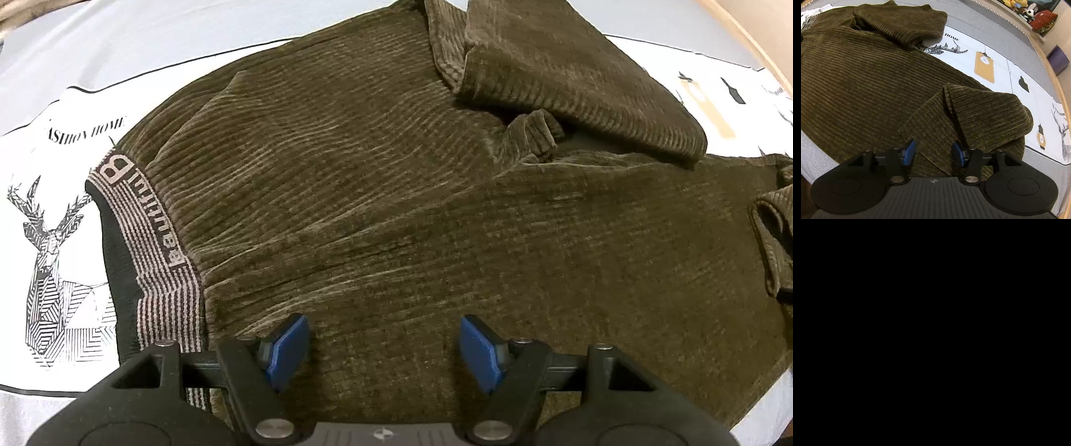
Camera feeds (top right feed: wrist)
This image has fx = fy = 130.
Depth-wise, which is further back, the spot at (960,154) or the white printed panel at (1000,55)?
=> white printed panel at (1000,55)
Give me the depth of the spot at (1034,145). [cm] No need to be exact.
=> 24
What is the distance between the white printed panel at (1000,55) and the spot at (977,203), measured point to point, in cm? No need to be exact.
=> 46
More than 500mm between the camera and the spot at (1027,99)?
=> No
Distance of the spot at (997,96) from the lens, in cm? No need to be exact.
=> 14
